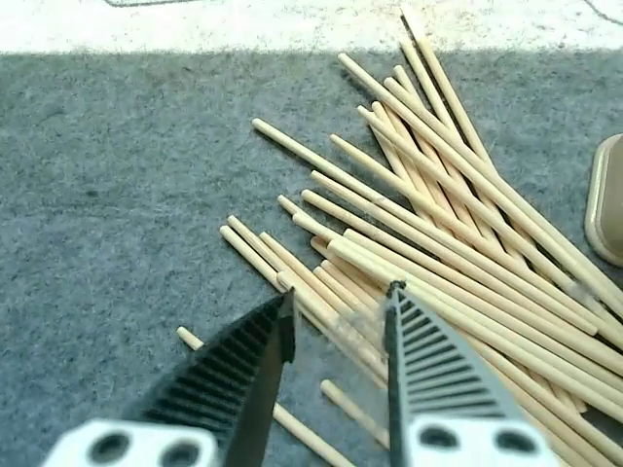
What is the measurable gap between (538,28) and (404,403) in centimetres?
26.0

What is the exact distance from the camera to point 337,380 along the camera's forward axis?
19.7 cm

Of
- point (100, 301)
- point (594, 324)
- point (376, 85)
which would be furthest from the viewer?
point (376, 85)

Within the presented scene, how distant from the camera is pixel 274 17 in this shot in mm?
280

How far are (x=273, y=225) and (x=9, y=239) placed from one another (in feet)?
0.464

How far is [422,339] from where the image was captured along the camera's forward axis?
0.351 feet

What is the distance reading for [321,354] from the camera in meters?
0.201

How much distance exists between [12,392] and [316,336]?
145 millimetres

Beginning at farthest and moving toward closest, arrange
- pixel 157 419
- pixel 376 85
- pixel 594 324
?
pixel 376 85
pixel 594 324
pixel 157 419

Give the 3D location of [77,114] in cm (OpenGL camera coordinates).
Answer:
(-14.0, 7.0, -26.3)

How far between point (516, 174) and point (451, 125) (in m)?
0.042

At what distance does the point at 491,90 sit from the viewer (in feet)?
0.811

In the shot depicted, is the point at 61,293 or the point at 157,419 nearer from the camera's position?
the point at 157,419

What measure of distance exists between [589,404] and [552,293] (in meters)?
0.048

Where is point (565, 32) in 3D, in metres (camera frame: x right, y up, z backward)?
(0.149, 0.118, -0.258)

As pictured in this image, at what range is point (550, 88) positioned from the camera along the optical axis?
0.802ft

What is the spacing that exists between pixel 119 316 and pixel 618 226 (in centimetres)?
23.5

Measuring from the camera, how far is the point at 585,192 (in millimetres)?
221

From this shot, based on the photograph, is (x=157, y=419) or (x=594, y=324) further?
(x=594, y=324)

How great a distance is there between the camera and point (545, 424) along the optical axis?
0.183 meters

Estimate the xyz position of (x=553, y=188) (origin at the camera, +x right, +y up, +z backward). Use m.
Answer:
(0.122, 0.022, -0.223)

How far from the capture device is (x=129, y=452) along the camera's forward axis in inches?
2.82

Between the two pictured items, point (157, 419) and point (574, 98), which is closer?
point (157, 419)
